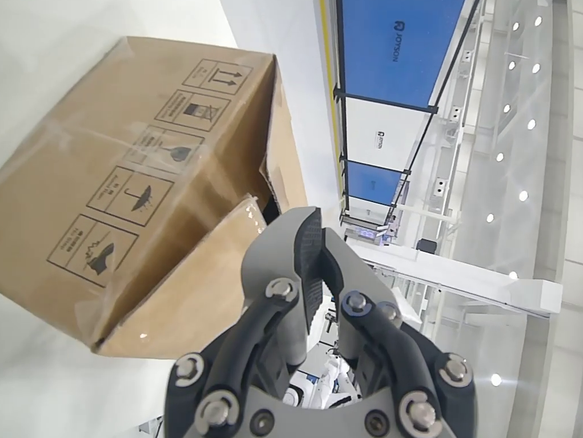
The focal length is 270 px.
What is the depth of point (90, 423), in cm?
33.2
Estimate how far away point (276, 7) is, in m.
1.519
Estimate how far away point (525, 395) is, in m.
6.691
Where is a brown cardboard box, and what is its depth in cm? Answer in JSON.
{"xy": [157, 160], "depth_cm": 17.9}
